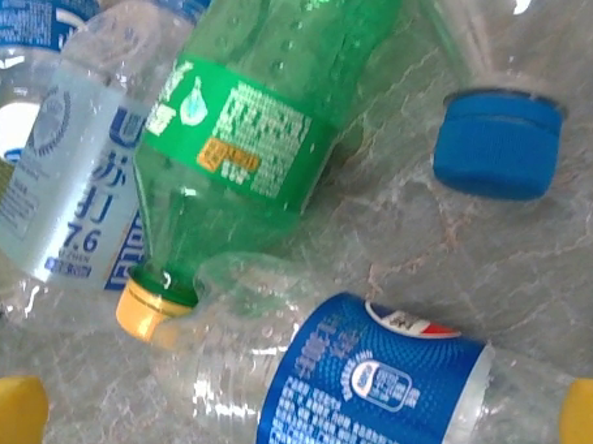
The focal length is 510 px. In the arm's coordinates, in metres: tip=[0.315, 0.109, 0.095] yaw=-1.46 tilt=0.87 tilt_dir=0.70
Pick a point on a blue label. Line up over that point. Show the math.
Blue label: pixel (377, 405)
Where the gripper would land: (369, 390)
Gap right in the picture ≈ 0.002 m
Gap up in the picture ≈ -0.003 m
Picture right, in the arm's axes = (cos(yaw), sin(yaw)) = (cos(-1.46), sin(-1.46)) = (0.111, -0.994)
Picture up, in the arm's axes = (-sin(yaw), cos(yaw)) = (0.994, 0.111)
Move = gap right · picture right + gap up · picture up = 0.002 · (0.111, -0.994) + (-0.003) · (0.994, 0.111) = (-0.003, -0.002) m
Goal = tip + move = (0.315, 0.109) + (-0.003, -0.002) = (0.312, 0.107) m
Length of the move = √((-0.003)² + (-0.002)²) = 0.004 m
Lined up to begin with (within 0.02 m)? 0.004 < 0.02, so yes
